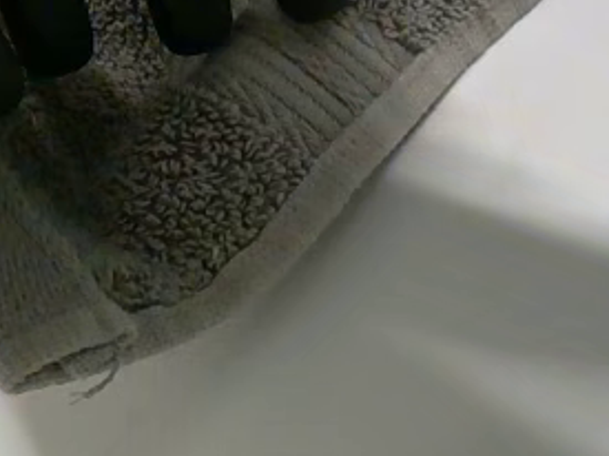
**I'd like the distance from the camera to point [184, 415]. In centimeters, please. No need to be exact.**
Approximately 14cm.

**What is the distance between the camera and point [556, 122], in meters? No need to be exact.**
Approximately 0.15m.

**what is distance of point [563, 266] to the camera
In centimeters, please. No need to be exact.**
Approximately 13cm.

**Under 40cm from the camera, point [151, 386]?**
Yep.

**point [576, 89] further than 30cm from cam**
Nope.

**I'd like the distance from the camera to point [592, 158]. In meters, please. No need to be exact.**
Approximately 0.14m.

